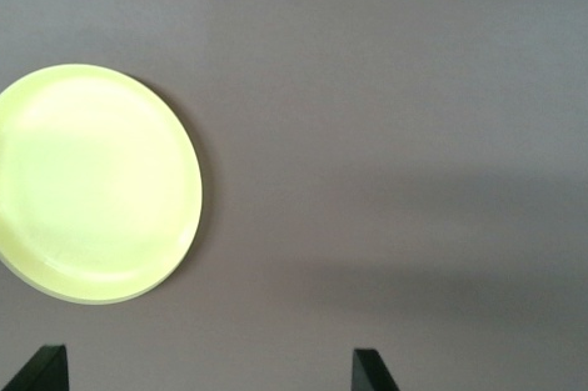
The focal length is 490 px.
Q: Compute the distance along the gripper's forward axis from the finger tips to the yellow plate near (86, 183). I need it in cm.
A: 22.4 cm
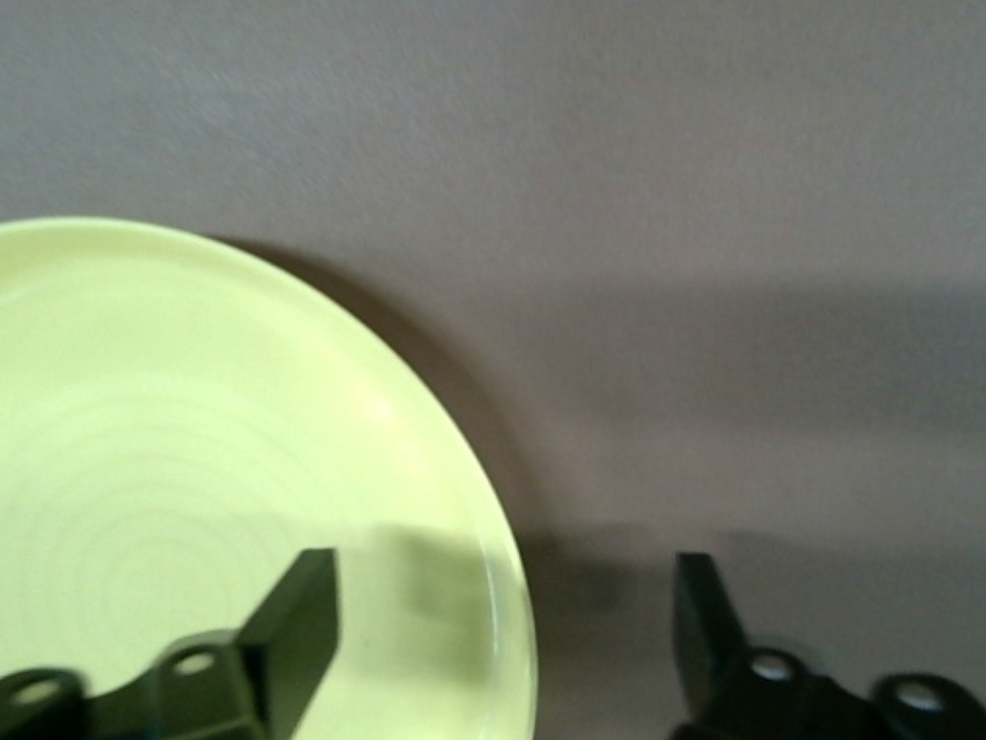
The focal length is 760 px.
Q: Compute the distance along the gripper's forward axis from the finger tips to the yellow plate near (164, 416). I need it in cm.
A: 1.0 cm
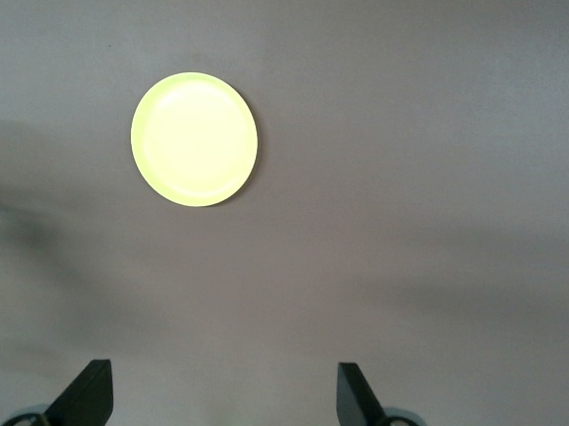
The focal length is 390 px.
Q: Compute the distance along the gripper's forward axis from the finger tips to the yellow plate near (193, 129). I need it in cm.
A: 40.7 cm
